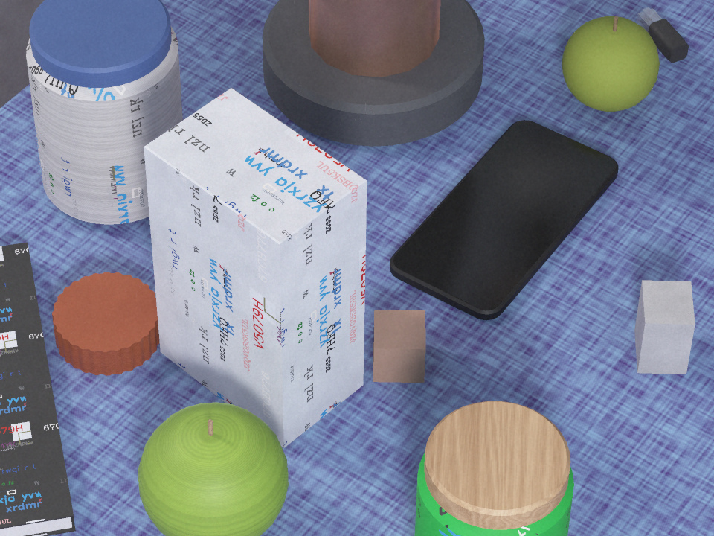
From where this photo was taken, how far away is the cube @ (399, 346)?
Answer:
approx. 128 centimetres
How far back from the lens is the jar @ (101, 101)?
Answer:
approx. 130 centimetres
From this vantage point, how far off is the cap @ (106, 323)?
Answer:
approx. 130 centimetres
